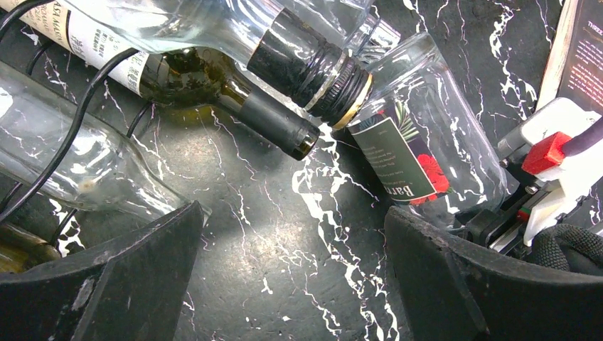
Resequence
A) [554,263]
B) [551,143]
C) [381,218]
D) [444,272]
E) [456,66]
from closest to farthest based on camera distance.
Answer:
[444,272], [551,143], [554,263], [381,218], [456,66]

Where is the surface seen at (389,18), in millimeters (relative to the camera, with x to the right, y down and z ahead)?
(97, -161, 316)

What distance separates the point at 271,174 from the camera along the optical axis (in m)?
0.28

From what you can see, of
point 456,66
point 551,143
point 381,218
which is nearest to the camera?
point 551,143

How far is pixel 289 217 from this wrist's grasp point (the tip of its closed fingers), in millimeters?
132

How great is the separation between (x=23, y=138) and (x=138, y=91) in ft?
0.21

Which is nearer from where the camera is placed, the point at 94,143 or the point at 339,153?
the point at 94,143

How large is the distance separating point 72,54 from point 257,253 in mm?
216

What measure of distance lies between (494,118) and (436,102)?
0.608 ft

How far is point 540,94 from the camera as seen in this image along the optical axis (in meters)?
0.38

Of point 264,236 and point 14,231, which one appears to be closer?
point 14,231

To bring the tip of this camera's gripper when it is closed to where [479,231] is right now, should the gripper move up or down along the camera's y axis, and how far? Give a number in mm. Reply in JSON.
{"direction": "down", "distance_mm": 21}

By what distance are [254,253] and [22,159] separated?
17.2cm

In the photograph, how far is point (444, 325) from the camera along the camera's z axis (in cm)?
8.9

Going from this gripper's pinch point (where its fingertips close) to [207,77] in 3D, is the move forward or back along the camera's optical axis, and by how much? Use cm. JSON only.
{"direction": "forward", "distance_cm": 4.9}

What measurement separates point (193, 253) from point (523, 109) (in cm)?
40.8

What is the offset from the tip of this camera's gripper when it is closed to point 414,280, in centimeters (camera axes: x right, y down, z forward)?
(4.6, 2.2, -3.7)

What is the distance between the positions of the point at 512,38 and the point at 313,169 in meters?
0.30

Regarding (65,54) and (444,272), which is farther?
(65,54)

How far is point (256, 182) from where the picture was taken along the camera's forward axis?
0.27 m

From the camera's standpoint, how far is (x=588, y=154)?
0.521ft

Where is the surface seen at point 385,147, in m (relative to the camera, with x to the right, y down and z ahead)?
(0.067, -0.020, 0.232)

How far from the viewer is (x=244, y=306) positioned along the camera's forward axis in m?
0.27

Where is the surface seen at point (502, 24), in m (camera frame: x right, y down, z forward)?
(0.245, -0.177, 0.361)

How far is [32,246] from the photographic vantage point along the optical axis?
0.18 meters

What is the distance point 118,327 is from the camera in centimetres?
8.2

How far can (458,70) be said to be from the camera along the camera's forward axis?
339mm
